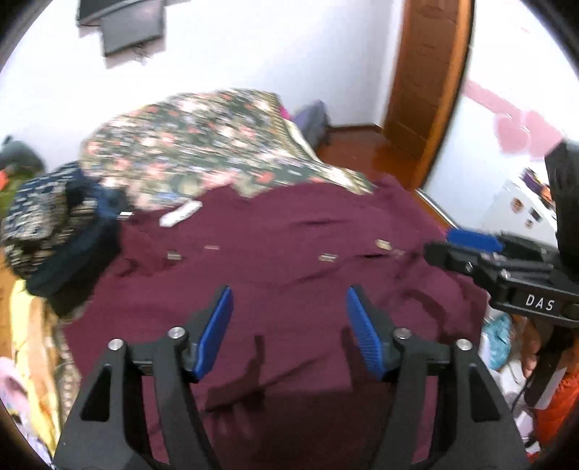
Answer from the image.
The wooden door at pixel (427, 72) — depth? (Unit: millimetres) Use a full sentence. -> The z-distance from the camera to the wooden door at pixel (427, 72) is 1203mm.
Measured from the camera, is the surface at (298, 113) farther than the surface at (213, 281)? (yes/no) -> yes
quick q: the surface at (300, 166) under 800mm from the cam? (yes/no) -> yes
Check if the surface at (436, 197) is closer to camera than the large maroon garment at pixel (282, 275). (yes/no) -> no
what is distance of the surface at (320, 259) to the camera
(Unit: millimetres) Use a full sentence. -> The surface at (320, 259) appears at a camera distance of 226mm.
